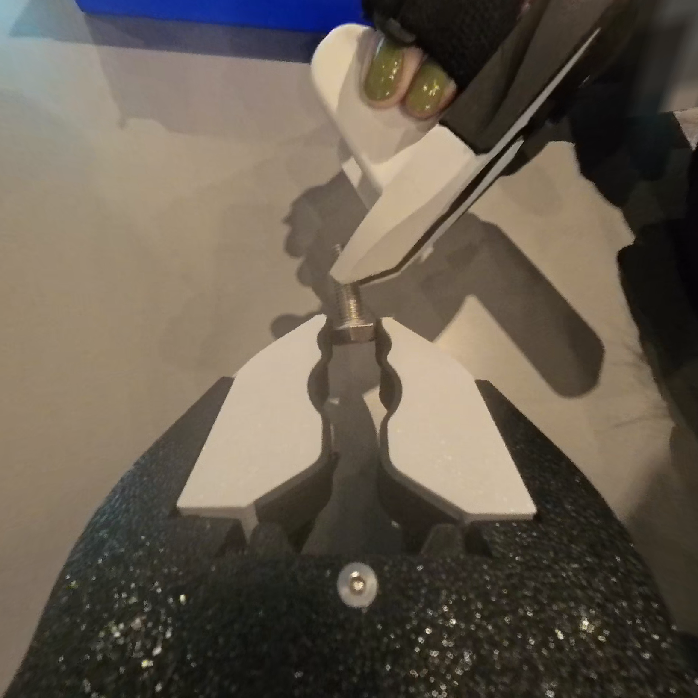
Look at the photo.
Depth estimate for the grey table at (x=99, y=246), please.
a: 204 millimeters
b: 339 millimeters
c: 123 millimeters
a

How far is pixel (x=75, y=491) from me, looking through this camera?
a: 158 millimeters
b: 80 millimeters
a

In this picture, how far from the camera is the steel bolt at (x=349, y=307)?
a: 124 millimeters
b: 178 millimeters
a

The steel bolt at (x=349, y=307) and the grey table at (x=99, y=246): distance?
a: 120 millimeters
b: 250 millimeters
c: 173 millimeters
c

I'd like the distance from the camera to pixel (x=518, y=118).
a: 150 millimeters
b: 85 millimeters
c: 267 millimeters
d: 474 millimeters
b

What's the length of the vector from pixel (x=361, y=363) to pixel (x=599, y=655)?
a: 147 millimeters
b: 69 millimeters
a

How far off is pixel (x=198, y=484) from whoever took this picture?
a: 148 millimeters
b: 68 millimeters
b

